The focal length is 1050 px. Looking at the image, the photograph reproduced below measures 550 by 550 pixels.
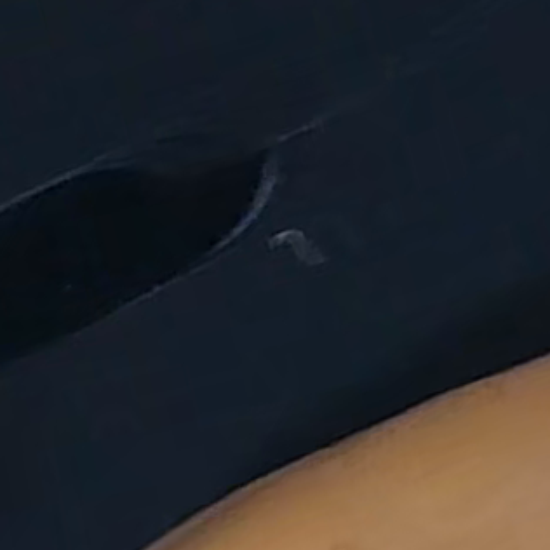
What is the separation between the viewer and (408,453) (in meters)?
0.159

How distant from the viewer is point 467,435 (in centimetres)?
15.7

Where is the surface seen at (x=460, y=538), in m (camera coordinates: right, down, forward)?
(0.025, 0.036, 0.148)

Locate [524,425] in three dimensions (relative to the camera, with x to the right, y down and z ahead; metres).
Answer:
(0.036, 0.022, 0.155)

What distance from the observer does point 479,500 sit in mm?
150

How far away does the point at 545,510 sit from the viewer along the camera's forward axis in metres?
0.147

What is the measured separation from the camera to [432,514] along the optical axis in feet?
0.497

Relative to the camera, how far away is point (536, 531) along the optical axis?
0.481ft

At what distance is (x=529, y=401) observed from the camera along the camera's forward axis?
0.516ft

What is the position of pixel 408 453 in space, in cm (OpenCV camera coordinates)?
(2.0, 2.6, 15.9)

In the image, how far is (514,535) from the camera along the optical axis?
14.7 centimetres

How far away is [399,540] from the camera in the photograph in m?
0.151
